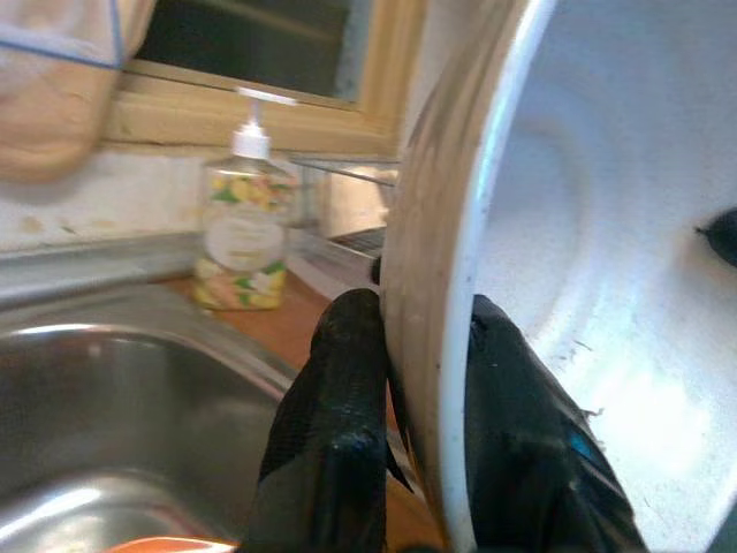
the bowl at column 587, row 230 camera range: 0.15 meters
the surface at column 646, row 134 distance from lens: 0.13 meters
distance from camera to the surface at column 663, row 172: 0.14 meters
